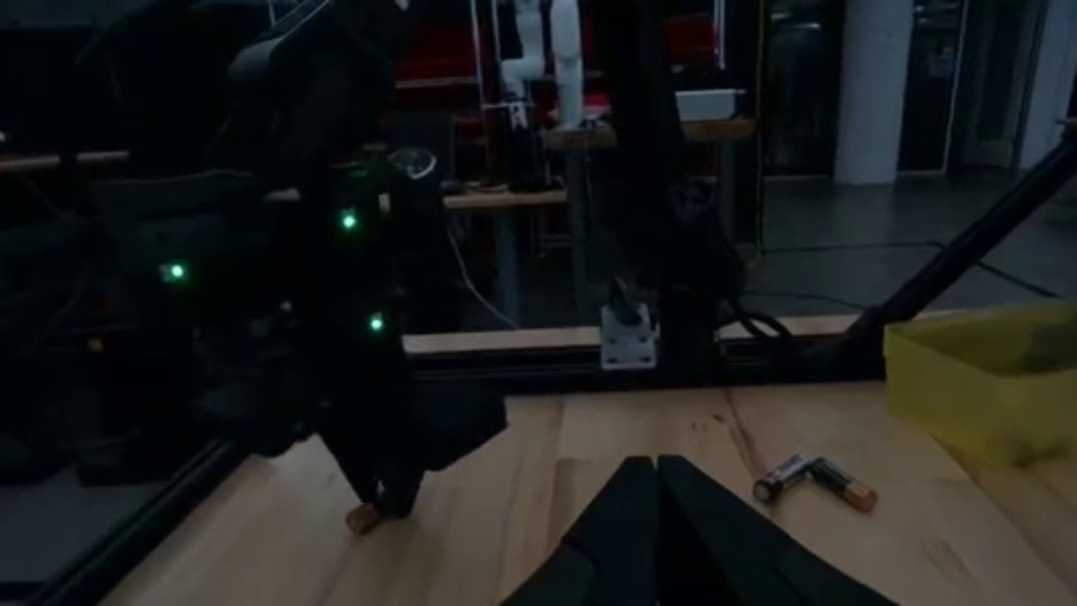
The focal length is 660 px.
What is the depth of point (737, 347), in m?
0.615
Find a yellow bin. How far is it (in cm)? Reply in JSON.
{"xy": [1031, 382], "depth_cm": 40.8}
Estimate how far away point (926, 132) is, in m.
5.004
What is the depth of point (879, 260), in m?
3.686
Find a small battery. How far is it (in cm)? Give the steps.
Position in the image: (833, 479)
Opposite edges: (811, 464), (874, 505)
Size in pixels = √((874 - 811)² + (505 - 464)²) = 75 px
Real size ≈ 4.7 cm
Distance = focal length · real size / size in pixels = 660 · 4.7 / 75 = 41.4 cm
